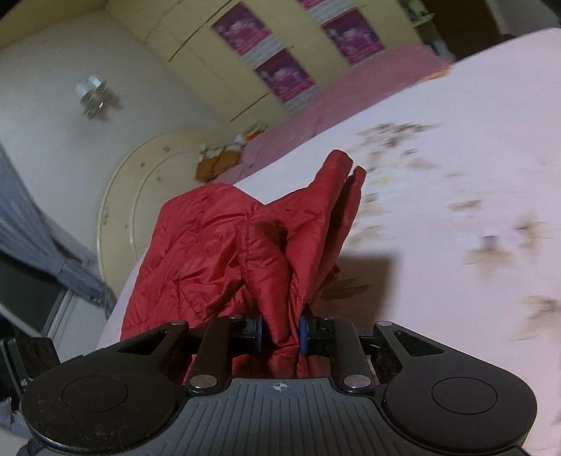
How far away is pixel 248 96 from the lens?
2.259 m

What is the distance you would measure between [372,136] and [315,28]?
2.052m

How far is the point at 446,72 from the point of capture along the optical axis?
1.371 feet

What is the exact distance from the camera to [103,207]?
1.258 metres

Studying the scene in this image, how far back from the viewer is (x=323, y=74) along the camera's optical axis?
202.1 centimetres

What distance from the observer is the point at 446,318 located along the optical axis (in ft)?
0.640

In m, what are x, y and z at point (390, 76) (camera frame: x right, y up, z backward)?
(0.599, 0.929, -1.176)

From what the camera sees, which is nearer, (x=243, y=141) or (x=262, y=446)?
(x=262, y=446)

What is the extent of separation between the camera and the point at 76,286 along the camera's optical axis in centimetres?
103.8

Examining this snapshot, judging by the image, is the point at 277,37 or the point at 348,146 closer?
the point at 348,146

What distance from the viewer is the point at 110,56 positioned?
1.446 m

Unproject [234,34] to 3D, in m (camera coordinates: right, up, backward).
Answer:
(-0.430, 1.863, -1.782)

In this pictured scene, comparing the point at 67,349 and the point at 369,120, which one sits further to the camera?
the point at 67,349

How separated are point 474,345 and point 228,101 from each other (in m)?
2.705

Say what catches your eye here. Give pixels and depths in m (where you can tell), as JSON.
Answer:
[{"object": "jacket", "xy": [224, 246]}, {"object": "grey curtain", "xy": [32, 225]}, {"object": "bedspread", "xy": [455, 210], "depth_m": 0.249}]

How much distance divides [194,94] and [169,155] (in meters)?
0.888

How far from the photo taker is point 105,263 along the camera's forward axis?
3.906 feet

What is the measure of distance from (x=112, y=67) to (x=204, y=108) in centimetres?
100.6
